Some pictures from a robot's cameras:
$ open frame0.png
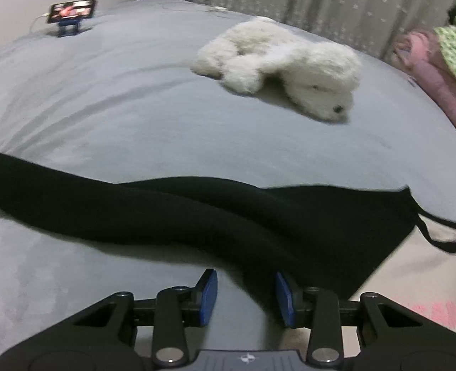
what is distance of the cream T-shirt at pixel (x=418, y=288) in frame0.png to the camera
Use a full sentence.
The cream T-shirt at pixel (x=418, y=288) in frame0.png sits about 17.6 cm away.
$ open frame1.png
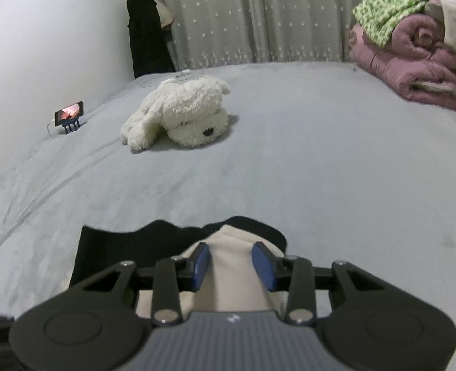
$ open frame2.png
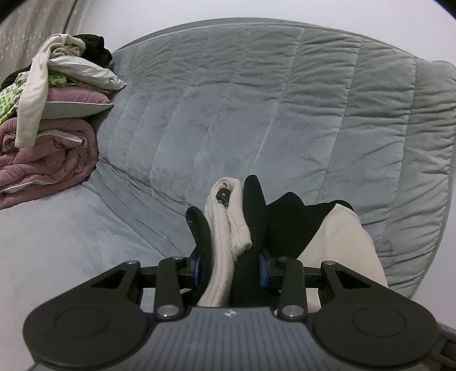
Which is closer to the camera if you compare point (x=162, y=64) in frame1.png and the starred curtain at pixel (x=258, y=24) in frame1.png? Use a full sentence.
That would be the starred curtain at pixel (x=258, y=24) in frame1.png.
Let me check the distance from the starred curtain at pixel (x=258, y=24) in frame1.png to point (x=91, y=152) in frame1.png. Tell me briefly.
Roughly 193.6 cm in a straight line.
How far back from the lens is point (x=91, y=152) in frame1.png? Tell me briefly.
49.1 cm from the camera.
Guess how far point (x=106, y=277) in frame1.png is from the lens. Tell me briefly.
That's 7.3 cm.
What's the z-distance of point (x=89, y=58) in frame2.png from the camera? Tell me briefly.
Maybe 64.6 cm.
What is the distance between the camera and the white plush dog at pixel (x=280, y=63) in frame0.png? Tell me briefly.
About 34.0 cm from the camera.
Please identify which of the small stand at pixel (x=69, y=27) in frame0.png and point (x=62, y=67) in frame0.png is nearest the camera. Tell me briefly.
Point (x=62, y=67) in frame0.png, it seems.
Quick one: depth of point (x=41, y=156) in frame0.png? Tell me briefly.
It's 22.0 cm away.
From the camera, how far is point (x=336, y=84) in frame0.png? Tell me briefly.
Estimated at 33.6 cm.
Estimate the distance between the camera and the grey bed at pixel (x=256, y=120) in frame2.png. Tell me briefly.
44.0 cm.
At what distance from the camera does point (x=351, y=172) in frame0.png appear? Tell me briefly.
I'd estimate 28.7 cm.
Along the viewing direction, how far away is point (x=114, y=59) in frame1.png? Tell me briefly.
Looks like 173.9 cm.
